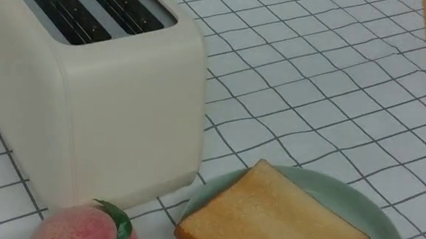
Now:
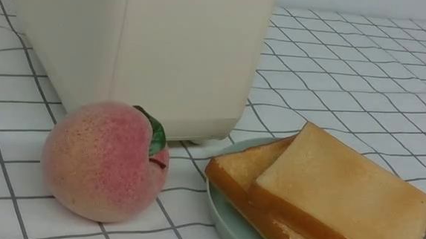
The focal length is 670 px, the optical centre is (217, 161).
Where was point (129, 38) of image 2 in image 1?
[80, 146]
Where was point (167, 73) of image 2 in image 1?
[122, 161]
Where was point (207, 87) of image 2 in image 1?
[161, 160]
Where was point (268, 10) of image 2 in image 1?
[203, 83]
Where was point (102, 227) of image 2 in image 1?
out of view
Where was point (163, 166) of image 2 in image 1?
out of view
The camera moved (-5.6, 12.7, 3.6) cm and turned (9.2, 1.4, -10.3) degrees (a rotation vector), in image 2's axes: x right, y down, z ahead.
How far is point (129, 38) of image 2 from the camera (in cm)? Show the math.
In image 1: (80, 146)
Lens distortion: small
With the camera's turn undone = (80, 146) rotated by (-9.2, -1.4, 10.3) degrees = (57, 228)
Parallax in y = 228 − 38 = 190 px
Pixels from centre = 228 − 161 = 67 px
Depth = (focal length × move down − pixels from centre × move ahead) / parallax = (670 × 12.7 − 67 × 3.6) / 190 = (8509 − 241.2) / 190 = 8267.8 / 190 = 43.5 cm
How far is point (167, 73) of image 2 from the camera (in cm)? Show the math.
In image 1: (122, 161)
Lens distortion: small
With the camera's turn undone = (122, 161) rotated by (-9.2, -1.4, 10.3) degrees = (96, 250)
Parallax in y = 250 − 73 = 177 px
Pixels from centre = 250 − 161 = 89 px
Depth = (focal length × move down − pixels from centre × move ahead) / parallax = (670 × 12.7 − 89 × 3.6) / 177 = (8509 − 320.4) / 177 = 8188.6 / 177 = 46.3 cm
